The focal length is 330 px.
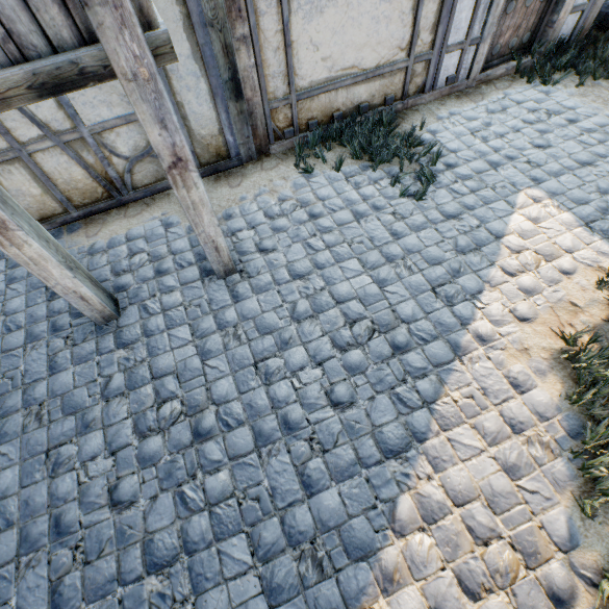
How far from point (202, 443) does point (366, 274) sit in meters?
2.37

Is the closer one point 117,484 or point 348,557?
point 348,557

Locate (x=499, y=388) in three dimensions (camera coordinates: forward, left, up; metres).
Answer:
(2.97, -1.71, -0.74)

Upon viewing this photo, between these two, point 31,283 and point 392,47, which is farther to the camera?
point 392,47

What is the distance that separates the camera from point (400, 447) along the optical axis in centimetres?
277

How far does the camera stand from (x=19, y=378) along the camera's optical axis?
334 cm

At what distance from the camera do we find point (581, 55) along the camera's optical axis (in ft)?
18.0

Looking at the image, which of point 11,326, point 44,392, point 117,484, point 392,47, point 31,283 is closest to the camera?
point 117,484

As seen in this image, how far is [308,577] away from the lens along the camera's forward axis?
2.37 meters

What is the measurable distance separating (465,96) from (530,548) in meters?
5.91

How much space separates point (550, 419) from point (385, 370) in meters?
1.37

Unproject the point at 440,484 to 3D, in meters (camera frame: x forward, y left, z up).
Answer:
(2.62, -1.06, -1.41)

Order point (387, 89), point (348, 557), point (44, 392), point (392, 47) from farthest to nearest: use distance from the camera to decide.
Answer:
1. point (387, 89)
2. point (392, 47)
3. point (44, 392)
4. point (348, 557)

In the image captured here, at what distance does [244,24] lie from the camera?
3.64m

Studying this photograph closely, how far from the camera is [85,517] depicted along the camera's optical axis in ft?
8.69

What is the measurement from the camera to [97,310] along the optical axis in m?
3.42

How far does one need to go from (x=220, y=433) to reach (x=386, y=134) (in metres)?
4.44

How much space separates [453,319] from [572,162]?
9.74 ft

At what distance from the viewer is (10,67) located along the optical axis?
1.85 meters

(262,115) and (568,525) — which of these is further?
(262,115)

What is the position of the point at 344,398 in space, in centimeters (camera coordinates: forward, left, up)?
(301, -36, -85)

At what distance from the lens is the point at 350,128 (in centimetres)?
497

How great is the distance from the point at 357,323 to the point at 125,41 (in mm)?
2757
